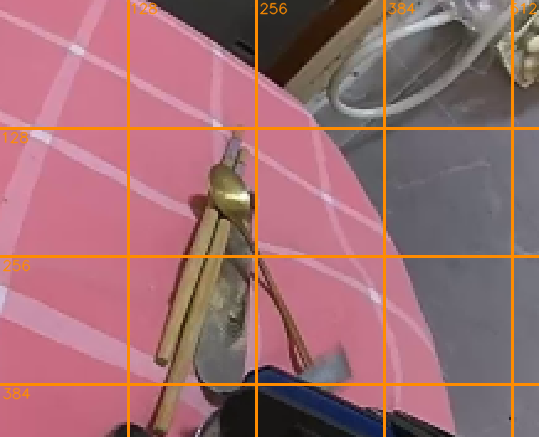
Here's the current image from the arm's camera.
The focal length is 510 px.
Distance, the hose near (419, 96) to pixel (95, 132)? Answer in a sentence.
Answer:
The 3D distance between the hose near (419, 96) and pixel (95, 132) comes to 0.751 meters.
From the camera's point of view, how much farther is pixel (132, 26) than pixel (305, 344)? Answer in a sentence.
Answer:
Seen from the camera, pixel (132, 26) lies further off than pixel (305, 344) by about 0.119 meters.
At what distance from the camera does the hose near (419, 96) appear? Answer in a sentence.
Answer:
The depth at the hose near (419, 96) is 0.869 meters.
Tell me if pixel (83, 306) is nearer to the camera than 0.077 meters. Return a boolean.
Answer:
False
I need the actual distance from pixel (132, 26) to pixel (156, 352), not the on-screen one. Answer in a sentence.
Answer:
The distance from pixel (132, 26) to pixel (156, 352) is 0.268 meters.
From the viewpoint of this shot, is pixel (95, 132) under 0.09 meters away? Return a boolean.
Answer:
False
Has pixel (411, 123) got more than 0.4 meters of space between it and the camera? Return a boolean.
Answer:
True
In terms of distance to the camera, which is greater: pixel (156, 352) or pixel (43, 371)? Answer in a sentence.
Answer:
Seen from the camera, of pixel (156, 352) and pixel (43, 371) the further one is pixel (156, 352).
